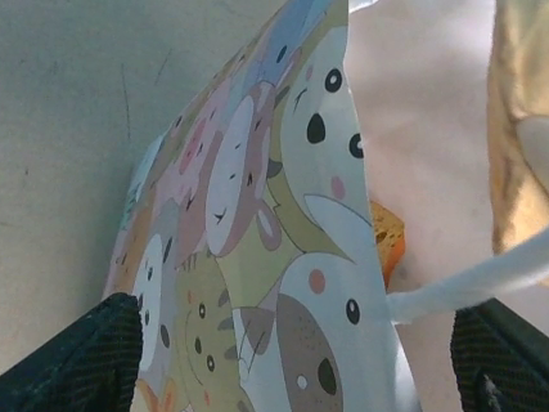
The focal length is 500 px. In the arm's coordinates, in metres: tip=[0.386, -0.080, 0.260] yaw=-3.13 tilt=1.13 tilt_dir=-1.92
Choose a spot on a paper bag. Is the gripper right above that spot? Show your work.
Paper bag: pixel (244, 254)
Going straight down, the gripper lands at: (25, 396)
Gap right in the picture ≈ 0.006 m
Gap up in the picture ≈ 0.022 m
Picture right, in the arm's axes = (cos(yaw), sin(yaw)) = (cos(-3.13), sin(-3.13)) = (-1.000, -0.012)
Picture up, in the arm's axes = (-sin(yaw), cos(yaw)) = (0.012, -1.000)
Move = gap right × picture right + gap up × picture up = 0.006 × (-1.000, -0.012) + 0.022 × (0.012, -1.000) = (-0.006, -0.022) m
Target = tip + move = (0.386, -0.080) + (-0.006, -0.022) = (0.380, -0.102) m
Distance to move = √((-0.006)² + (-0.022)²) = 0.023 m
Lined up (within 0.02 m)? 0.023 ≥ 0.02, so no
